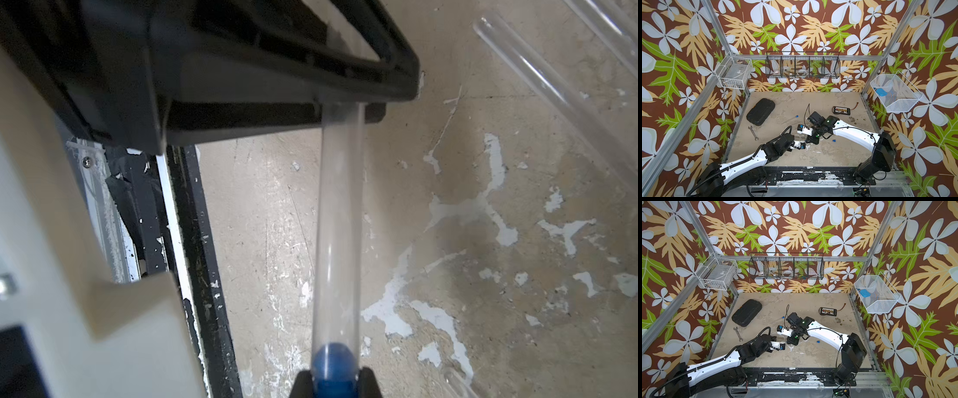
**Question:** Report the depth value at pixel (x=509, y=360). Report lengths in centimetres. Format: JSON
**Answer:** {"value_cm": 18.3}

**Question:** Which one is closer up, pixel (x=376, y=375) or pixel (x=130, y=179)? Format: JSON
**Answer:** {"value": "pixel (x=376, y=375)"}

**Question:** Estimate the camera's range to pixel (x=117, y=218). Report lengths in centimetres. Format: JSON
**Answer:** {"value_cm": 27.0}

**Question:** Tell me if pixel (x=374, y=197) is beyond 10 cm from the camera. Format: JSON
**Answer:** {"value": true}

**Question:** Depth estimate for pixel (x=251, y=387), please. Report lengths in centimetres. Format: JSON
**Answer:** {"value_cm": 23.0}

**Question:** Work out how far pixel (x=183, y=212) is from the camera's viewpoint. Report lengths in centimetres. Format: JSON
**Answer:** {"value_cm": 26.1}

